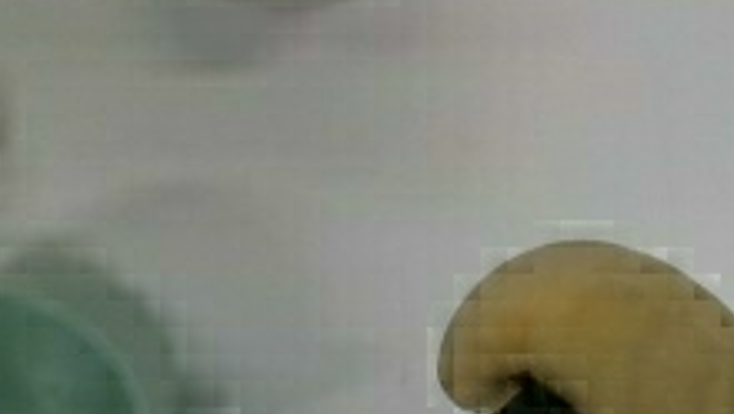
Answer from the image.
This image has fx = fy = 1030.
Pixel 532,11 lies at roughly 43.8 cm from the camera.
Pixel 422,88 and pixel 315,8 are 5.8 cm apart.
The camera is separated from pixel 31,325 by 45.3 cm.
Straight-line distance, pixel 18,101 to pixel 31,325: 9.7 cm.
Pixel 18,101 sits 46.4 cm from the camera.
